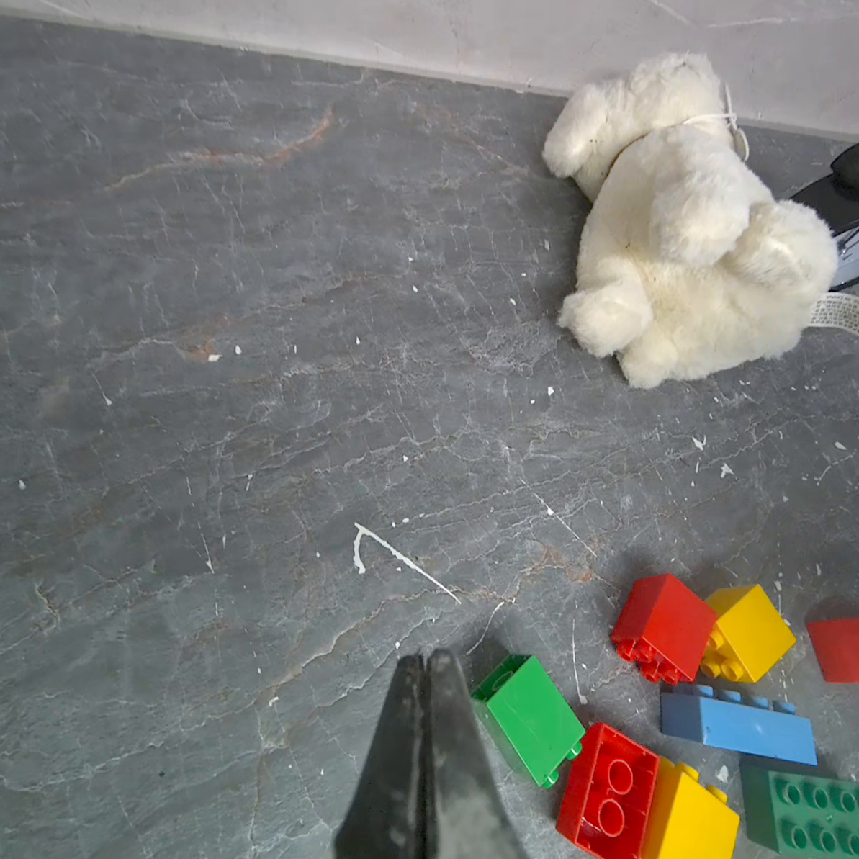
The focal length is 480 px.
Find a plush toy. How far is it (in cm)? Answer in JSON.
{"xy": [703, 262], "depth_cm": 26.8}
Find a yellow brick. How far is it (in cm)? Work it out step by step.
Position in the image: (694, 826)
Opposite edges: (651, 810), (737, 828)
Size in pixels = sqrt((737 - 651)^2 + (828 - 810)^2) = 88 px
Physical size ≈ 4.1 cm
Distance from the camera = focal length * physical size / size in pixels = 480 * 4.1 / 88 = 22.4 cm
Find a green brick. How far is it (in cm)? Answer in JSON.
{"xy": [813, 817], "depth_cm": 24.2}
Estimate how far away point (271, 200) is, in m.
0.35
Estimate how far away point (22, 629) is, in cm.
22.2
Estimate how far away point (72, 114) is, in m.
0.34
